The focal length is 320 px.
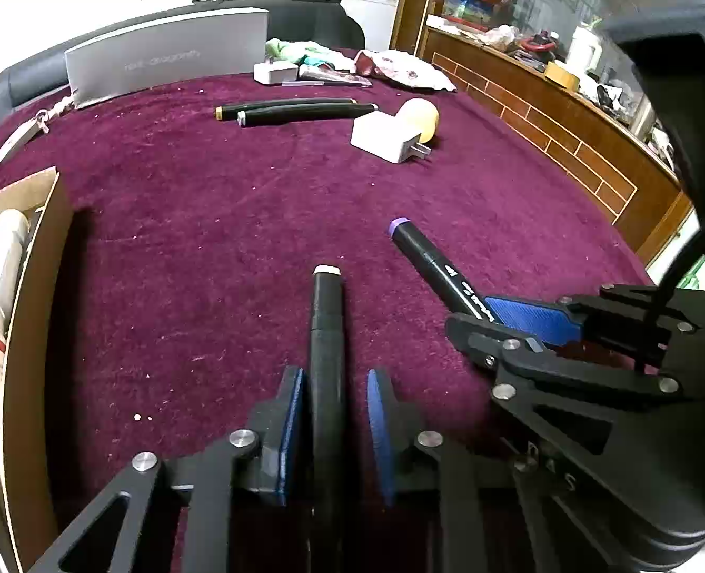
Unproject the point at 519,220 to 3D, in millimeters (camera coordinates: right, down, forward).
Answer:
(136, -54, 234)

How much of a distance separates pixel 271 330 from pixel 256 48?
402 mm

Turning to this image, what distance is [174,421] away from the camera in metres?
0.10

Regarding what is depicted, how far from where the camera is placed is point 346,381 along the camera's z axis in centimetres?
12.8

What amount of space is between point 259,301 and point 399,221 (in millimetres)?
92

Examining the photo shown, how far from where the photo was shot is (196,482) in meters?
0.06

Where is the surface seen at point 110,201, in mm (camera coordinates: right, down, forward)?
(-164, -60, 170)

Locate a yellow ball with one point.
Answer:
(421, 117)

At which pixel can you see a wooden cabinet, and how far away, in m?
[568, 140], 0.682 m

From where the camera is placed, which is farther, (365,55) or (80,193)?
(365,55)

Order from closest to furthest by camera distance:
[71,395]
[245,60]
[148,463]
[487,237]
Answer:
[148,463], [71,395], [487,237], [245,60]

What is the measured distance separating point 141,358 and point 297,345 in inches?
2.74

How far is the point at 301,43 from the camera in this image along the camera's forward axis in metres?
0.45

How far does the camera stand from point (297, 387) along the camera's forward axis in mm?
105

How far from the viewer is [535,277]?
0.637ft

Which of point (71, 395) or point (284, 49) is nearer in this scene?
point (71, 395)

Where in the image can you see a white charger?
(387,140)

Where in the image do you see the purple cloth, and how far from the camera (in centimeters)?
[205, 235], 16.5 centimeters

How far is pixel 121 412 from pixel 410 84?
48.4 centimetres

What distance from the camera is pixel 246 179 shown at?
20.3 cm

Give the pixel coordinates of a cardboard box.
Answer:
(42, 309)

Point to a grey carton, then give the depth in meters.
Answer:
(168,53), 0.283 meters

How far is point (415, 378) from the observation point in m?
0.13
